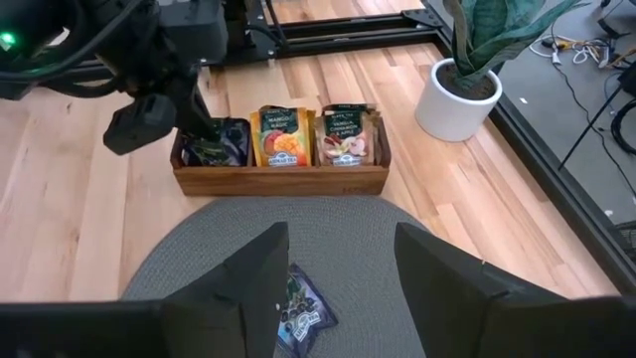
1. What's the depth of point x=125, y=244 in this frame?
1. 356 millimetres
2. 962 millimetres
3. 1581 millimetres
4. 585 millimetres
1. 356 millimetres
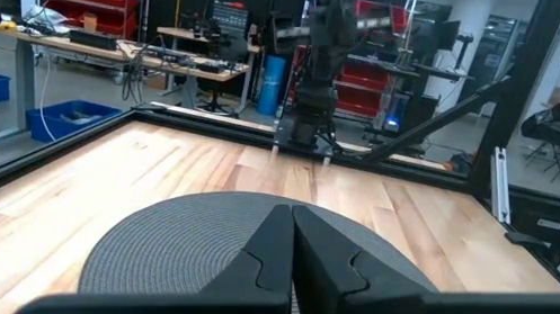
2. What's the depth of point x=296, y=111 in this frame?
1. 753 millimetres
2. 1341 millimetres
1. 753 millimetres
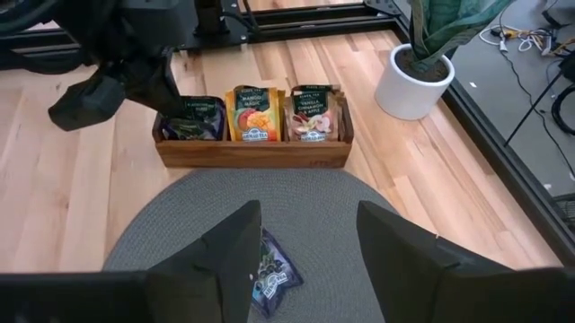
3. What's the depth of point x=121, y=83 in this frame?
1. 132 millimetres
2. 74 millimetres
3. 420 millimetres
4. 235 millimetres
4. 235 millimetres
